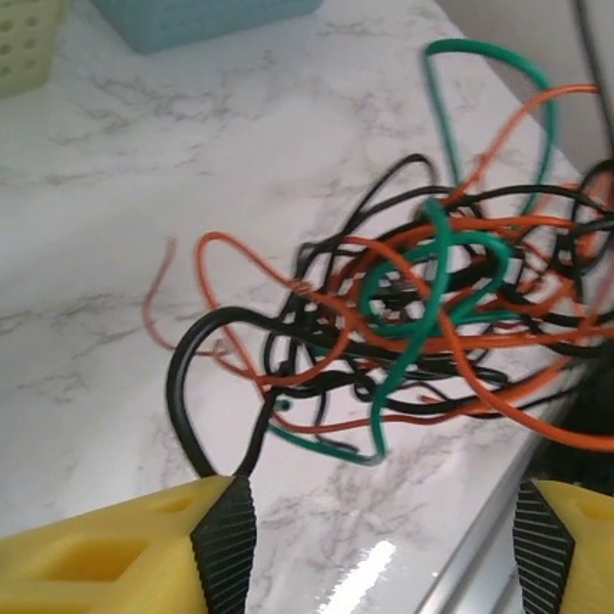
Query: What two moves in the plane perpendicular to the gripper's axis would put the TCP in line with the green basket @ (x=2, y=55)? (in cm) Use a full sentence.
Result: The alignment correction needed for the green basket @ (x=2, y=55) in the end effector's frame is 20.1 centimetres to the left and 5.9 centimetres up.
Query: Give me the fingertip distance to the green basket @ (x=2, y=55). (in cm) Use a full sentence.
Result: The gap from the gripper tips to the green basket @ (x=2, y=55) is around 32.3 centimetres.
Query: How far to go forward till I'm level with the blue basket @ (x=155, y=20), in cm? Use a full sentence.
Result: Ignoring sideways offset, the blue basket @ (x=155, y=20) is ahead of the fingertips along the gripper's axis by 33.5 centimetres.
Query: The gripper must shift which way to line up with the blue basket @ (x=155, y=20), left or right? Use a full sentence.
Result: Compared with the jaws, the blue basket @ (x=155, y=20) is off to the left.
